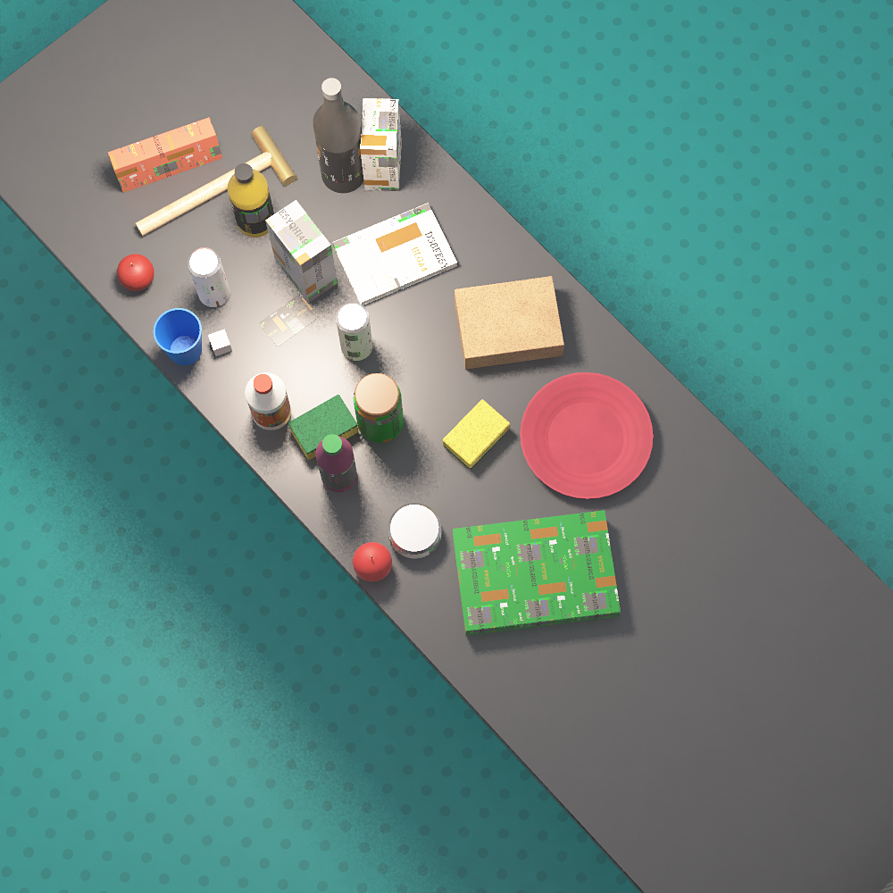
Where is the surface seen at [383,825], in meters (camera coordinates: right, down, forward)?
(-0.117, 0.704, 3.362)

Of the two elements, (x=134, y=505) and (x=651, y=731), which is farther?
(x=134, y=505)

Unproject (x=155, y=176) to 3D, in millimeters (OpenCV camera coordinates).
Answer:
(-495, -460, 3086)

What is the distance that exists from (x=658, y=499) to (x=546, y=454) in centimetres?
19.6

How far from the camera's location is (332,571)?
3510mm

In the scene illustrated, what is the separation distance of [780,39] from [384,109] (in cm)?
124.3

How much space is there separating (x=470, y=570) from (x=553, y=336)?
41.1 cm

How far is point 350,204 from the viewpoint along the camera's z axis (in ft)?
10.13

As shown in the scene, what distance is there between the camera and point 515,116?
12.486 ft

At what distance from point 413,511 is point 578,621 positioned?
0.31m

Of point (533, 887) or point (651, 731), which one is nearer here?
point (651, 731)

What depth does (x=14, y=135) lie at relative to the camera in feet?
10.27

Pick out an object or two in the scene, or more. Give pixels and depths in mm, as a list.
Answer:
- cup (179,335): 3008 mm
- bottle (338,140): 2913 mm

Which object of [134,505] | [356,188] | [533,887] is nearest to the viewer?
[356,188]

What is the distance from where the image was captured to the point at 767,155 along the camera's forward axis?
3.77m

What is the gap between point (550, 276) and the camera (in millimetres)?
2987

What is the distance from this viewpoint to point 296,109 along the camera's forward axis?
3142mm

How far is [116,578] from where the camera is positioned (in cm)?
351.0
